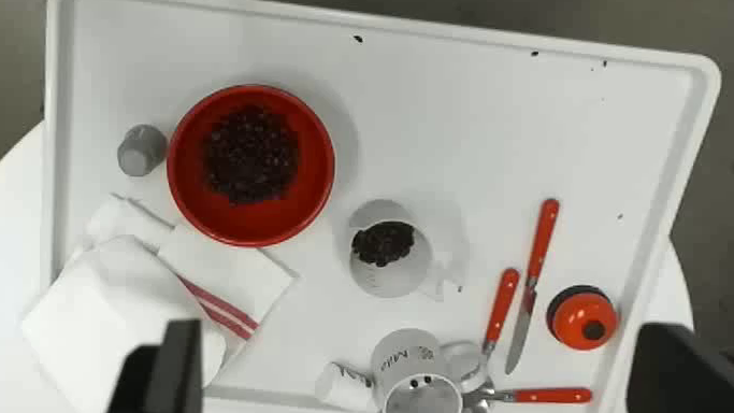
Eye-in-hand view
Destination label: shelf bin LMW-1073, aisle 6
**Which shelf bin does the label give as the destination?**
The label gives shelf bin LMW-1073.

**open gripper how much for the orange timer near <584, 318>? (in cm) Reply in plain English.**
The orange timer near <584, 318> has a width of 6.7 cm.

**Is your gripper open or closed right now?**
It is open.

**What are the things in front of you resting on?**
They are resting on a large white tray with a raised rim.

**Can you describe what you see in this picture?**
I see a red bowl and a measuring cup, each holding dark bits, along with a labelled mug, a white cloth with red stripes, red-handled cutlery and a round orange-red object with a black base.

